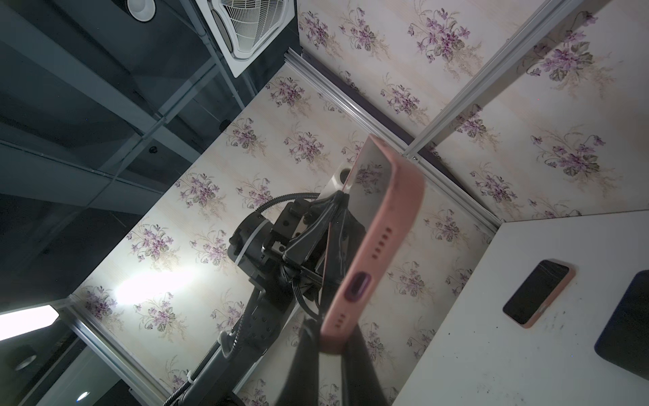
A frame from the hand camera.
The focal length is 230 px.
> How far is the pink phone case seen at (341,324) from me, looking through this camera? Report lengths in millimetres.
76mm.
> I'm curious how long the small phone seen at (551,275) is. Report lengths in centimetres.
15cm.
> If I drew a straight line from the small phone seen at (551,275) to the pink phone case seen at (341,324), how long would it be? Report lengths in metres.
0.63m.
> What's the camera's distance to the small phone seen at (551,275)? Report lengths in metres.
0.48m.
